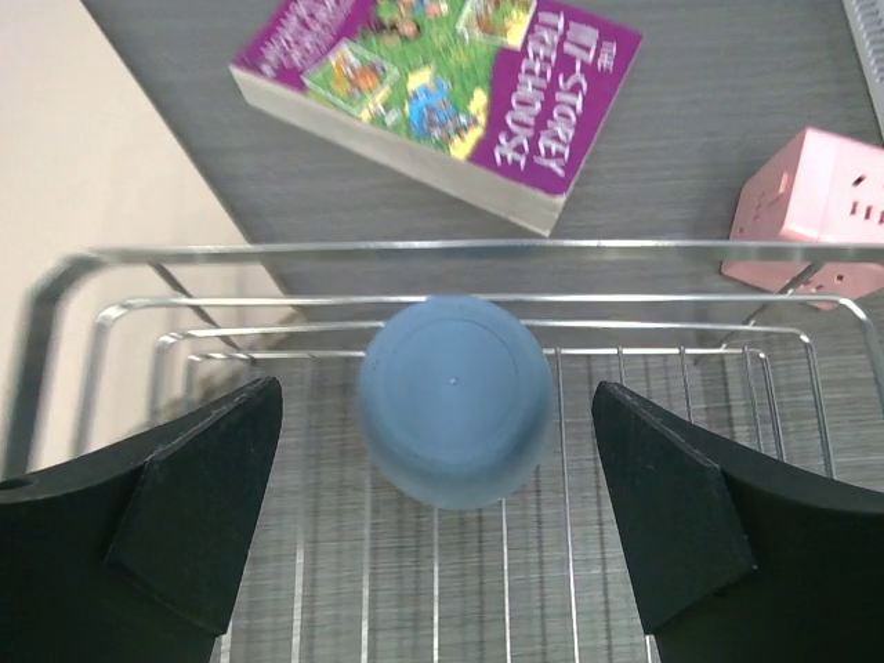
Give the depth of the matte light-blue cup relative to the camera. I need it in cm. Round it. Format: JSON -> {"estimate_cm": 15}
